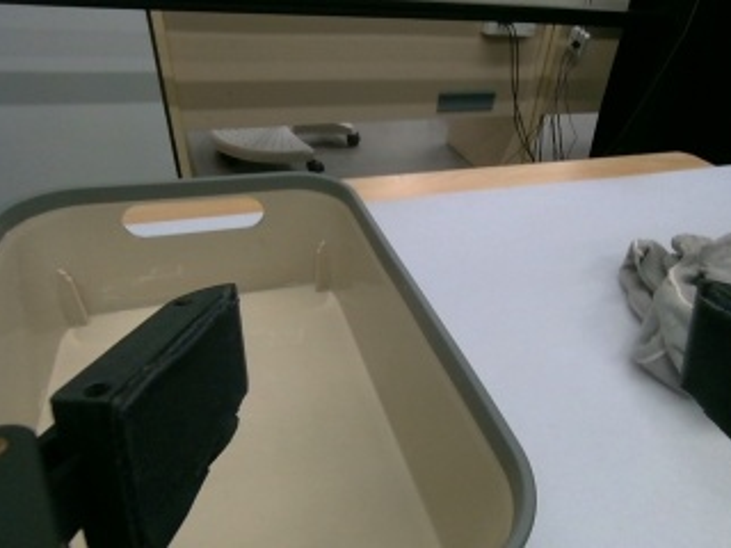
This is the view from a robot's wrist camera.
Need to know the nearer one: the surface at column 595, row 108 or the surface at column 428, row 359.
Closer: the surface at column 428, row 359
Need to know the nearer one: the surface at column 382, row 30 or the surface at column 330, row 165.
Closer: the surface at column 382, row 30
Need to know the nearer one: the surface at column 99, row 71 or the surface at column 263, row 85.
Closer: the surface at column 99, row 71
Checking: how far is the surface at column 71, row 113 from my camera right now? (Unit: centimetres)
Maybe 126cm.
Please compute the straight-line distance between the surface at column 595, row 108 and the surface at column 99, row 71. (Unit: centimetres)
I'd say 153cm.
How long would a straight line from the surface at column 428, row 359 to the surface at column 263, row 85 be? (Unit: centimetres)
They're about 136cm apart.
